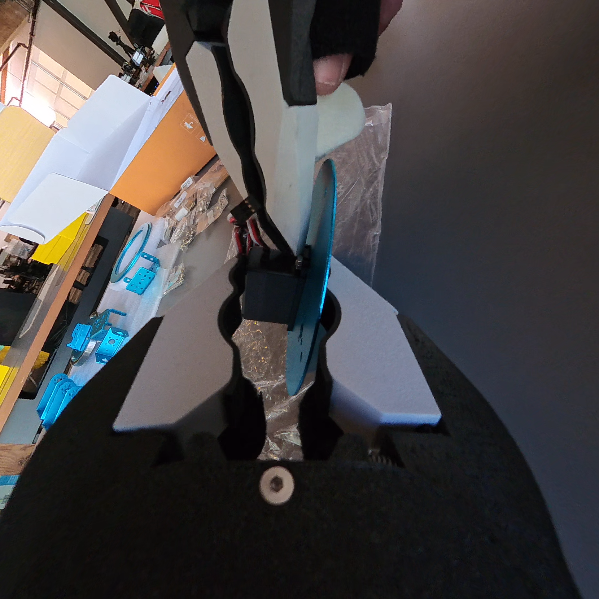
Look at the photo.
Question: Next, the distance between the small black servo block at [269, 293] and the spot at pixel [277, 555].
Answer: About 4.4 inches.

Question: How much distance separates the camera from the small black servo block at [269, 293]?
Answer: About 5.9 inches.

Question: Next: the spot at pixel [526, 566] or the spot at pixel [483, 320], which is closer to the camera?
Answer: The spot at pixel [526, 566].

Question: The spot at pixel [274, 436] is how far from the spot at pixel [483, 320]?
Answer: About 5.2 inches.

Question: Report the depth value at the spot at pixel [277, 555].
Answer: About 1.7 inches.

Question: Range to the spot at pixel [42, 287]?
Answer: About 55.8 inches.

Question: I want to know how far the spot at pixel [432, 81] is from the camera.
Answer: About 8.0 inches.

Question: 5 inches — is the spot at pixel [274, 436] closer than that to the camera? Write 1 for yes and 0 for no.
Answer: 0

